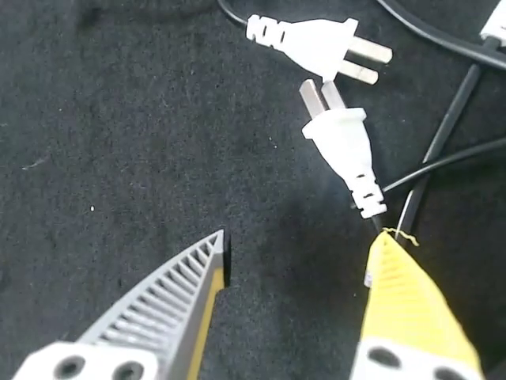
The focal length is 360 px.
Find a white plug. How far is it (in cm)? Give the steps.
Location: (317, 43)
Edges: (318, 74), (320, 20)
Size in pixels = √((320 - 318)² + (74 - 20)²) = 54 px
Physical size ≈ 1.9 cm
Distance from the camera = focal length · physical size / size in pixels = 360 · 1.9 / 54 = 12.7 cm
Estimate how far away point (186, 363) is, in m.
0.081
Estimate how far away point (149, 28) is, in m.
0.181
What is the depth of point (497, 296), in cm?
12.0
